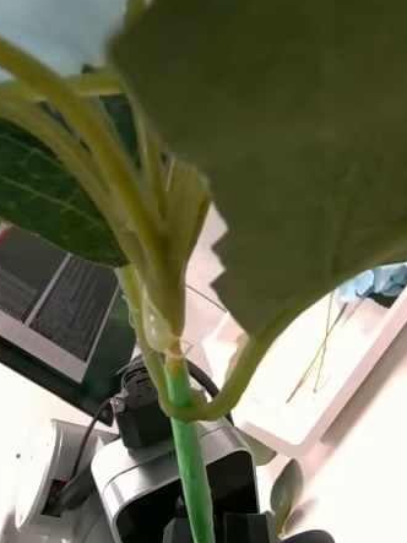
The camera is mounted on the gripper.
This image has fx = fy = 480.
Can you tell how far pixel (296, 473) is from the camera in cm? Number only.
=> 62.5
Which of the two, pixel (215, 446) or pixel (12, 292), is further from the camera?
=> pixel (12, 292)
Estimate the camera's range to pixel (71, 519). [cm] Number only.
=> 25.9
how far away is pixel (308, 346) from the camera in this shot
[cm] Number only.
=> 74.0
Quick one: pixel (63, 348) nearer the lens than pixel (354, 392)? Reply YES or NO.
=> NO
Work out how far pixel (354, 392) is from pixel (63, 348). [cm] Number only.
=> 92.6
